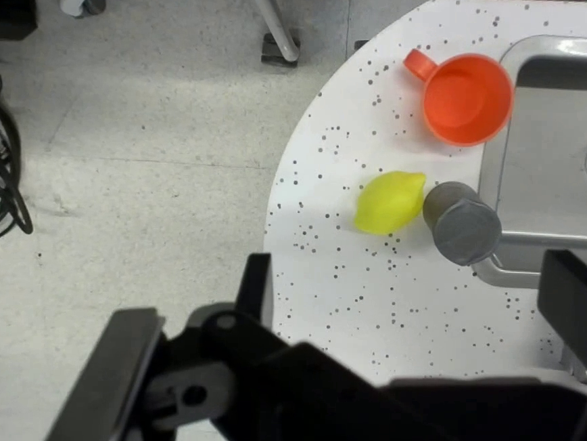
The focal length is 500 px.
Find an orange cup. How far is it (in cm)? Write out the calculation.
Pixel: (468, 96)
Edge pixels: (423, 96), (512, 103)
Size in pixels = sqrt((512 - 423)^2 + (103 - 96)^2) = 89 px
Physical size: about 6.0 cm
Distance from the camera = focal length * physical size / size in pixels = 500 * 6.0 / 89 = 33.7 cm
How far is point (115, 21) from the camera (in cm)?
89.9
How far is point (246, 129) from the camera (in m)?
0.926
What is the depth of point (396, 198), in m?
0.346
